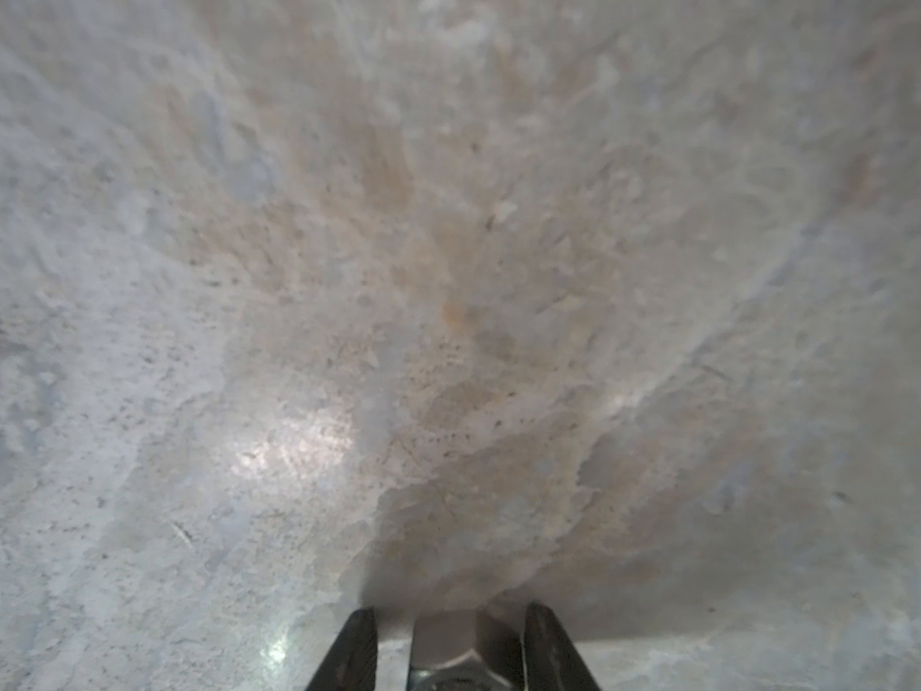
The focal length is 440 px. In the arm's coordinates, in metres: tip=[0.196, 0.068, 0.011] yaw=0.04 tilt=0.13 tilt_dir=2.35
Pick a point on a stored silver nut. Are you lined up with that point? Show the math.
Stored silver nut: at (465, 682)
Going straight down, the gripper lands at: (444, 634)
Gap right in the image ≈ 0.005 m
Gap up in the image ≈ -0.009 m
Image right, in the arm's axes = (cos(yaw), sin(yaw)) = (cos(0.04), sin(0.04)) = (0.999, 0.040)
Image up, in the arm's axes = (-sin(yaw), cos(yaw)) = (-0.040, 0.999)
Move = gap right * image right + gap up * image up = 0.005 * (0.999, 0.040) + (-0.009) * (-0.040, 0.999) = (0.005, -0.009) m
Goal = tip + move = (0.196, 0.068) + (0.005, -0.009) = (0.201, 0.059) m
Distance to move = sqrt(0.005^2 + (-0.009)^2) = 0.010 m
Lined up (within 0.02 m)? 0.010 < 0.02, so yes
